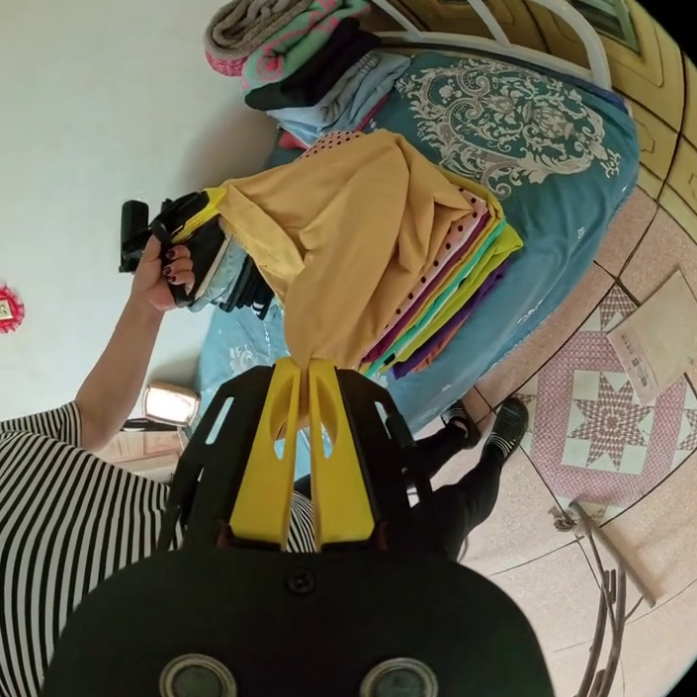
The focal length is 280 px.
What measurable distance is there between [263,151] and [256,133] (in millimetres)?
106

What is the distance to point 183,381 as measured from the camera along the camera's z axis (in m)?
2.319

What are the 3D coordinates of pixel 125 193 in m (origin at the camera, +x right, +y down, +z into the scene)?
(-0.990, -0.755, 0.889)

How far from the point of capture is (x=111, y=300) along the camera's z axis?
122.0cm

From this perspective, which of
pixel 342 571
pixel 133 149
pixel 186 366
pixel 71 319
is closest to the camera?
pixel 342 571

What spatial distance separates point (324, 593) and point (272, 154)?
152.6 centimetres

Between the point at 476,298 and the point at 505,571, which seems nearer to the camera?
the point at 476,298

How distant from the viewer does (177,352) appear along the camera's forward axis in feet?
6.563

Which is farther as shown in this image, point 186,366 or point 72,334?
point 186,366

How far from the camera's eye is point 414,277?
40.7 centimetres

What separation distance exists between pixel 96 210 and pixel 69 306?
0.631 meters

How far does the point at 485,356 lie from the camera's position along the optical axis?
28.28 inches

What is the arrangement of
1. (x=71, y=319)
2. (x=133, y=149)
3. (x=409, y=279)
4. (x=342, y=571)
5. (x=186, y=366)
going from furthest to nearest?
(x=186, y=366), (x=71, y=319), (x=133, y=149), (x=409, y=279), (x=342, y=571)

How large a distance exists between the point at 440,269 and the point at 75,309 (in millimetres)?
1837

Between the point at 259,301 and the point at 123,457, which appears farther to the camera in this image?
the point at 123,457

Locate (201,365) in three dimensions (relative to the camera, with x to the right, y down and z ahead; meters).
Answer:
(-1.324, 0.140, 2.250)

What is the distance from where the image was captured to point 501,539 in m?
1.092

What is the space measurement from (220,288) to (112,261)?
0.847 metres

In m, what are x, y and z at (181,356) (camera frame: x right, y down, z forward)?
(-1.417, 0.052, 2.067)

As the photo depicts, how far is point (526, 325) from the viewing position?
28.40 inches

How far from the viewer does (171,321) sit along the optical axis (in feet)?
5.718

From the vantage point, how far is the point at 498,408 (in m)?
1.155

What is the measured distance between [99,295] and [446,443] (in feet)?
6.411
